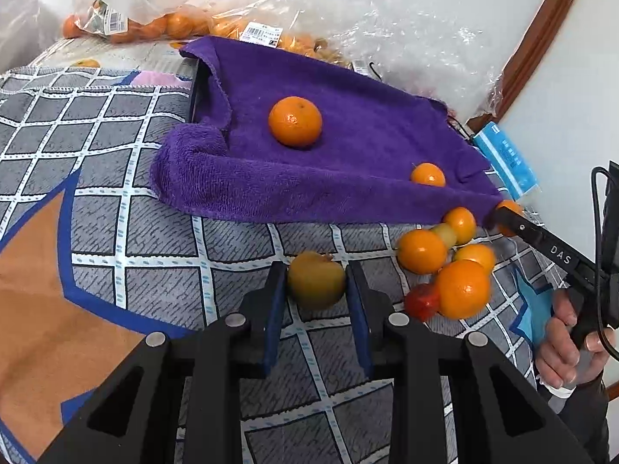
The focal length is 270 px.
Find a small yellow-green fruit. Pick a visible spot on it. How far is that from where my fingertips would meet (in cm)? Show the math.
Where the fingertips would meet: at (314, 271), depth ≈ 13.1 cm
Small yellow-green fruit: at (315, 280), depth ≈ 10.7 cm
Ahead = object depth − fingertip depth = 10.7 − 13.1 = -2.4 cm
Right of the fingertips ≈ 0.0 cm
Down from the fingertips ≈ -0.3 cm
Total distance = √(ahead² + right² + down²) = √((-2.4)² + 0.0² + (-0.3)²) = 2.4 cm
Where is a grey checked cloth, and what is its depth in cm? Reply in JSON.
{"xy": [116, 144], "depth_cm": 13.5}
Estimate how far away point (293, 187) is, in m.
0.139
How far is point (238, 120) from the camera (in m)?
0.197
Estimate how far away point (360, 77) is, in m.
0.319
